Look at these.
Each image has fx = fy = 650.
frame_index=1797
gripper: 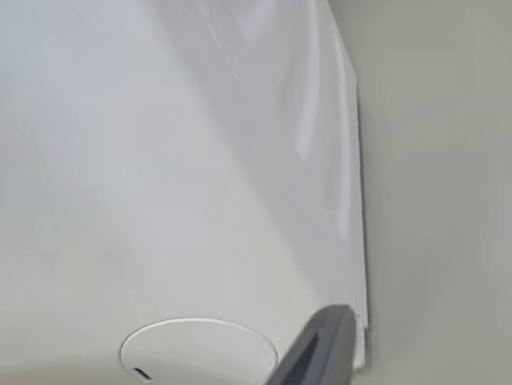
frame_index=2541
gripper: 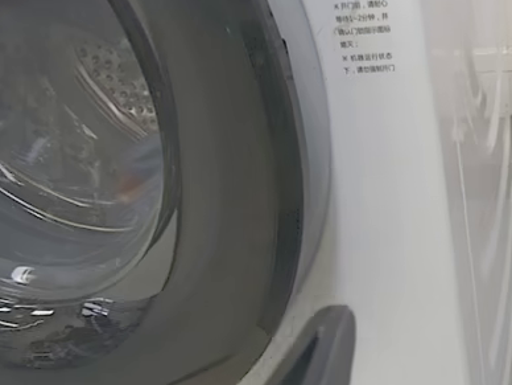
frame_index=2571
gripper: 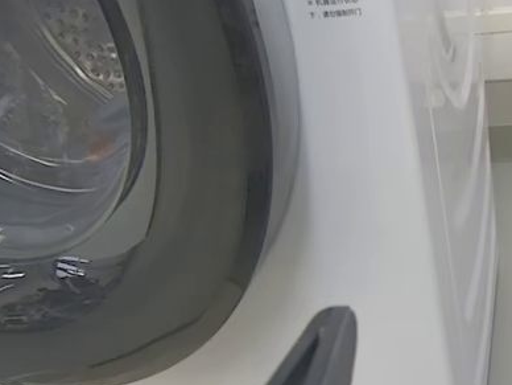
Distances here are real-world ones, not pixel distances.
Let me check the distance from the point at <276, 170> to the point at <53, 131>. approximately 8.0 inches
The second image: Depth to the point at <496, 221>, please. approximately 21.5 inches
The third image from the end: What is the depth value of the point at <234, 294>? approximately 16.9 inches
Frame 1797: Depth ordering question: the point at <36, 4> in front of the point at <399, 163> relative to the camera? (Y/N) Y
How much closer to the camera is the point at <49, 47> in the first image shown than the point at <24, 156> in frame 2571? 8.1 inches
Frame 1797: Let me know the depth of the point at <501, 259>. approximately 20.5 inches
